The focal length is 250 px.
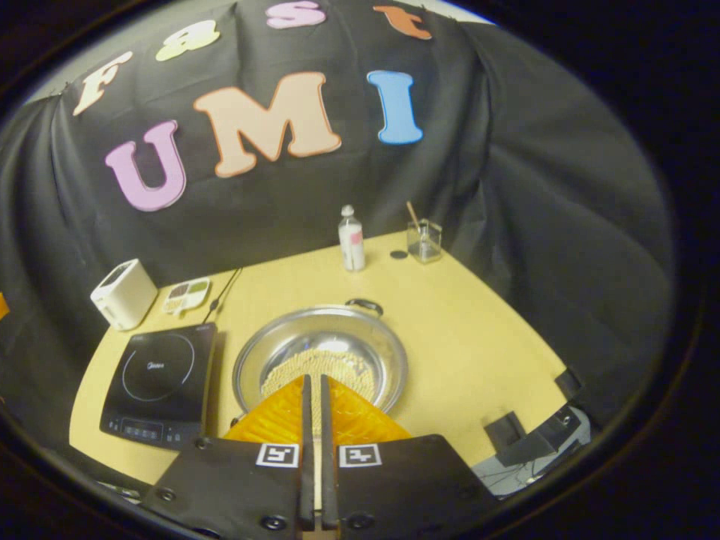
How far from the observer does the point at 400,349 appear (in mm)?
340

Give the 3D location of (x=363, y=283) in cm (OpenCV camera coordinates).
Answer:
(1.0, 4.1, 62.7)

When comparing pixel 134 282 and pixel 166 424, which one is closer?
pixel 166 424

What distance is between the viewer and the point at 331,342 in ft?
1.40

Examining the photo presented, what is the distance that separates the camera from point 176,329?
1.358ft

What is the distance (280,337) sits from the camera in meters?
0.41

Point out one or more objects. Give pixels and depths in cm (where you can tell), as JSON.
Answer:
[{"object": "induction cooktop", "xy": [159, 382], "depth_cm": 28.6}, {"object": "dark handle", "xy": [364, 304]}, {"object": "toaster", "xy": [124, 294], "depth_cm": 43.7}, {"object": "pot", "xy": [321, 358], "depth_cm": 41.1}]

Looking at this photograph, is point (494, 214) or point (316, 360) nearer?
point (316, 360)

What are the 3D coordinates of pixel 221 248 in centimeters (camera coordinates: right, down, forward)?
(-44.0, -8.2, 67.7)

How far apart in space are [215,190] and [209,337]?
0.47 metres

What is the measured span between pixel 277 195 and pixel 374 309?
18.23 inches

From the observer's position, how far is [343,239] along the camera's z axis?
627mm

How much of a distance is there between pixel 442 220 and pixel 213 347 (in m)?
0.90

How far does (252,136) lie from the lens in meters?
0.52

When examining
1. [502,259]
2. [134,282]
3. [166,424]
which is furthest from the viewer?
[502,259]

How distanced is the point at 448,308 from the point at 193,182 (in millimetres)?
777

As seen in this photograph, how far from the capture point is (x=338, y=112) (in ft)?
1.84

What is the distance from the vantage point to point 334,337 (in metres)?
0.43
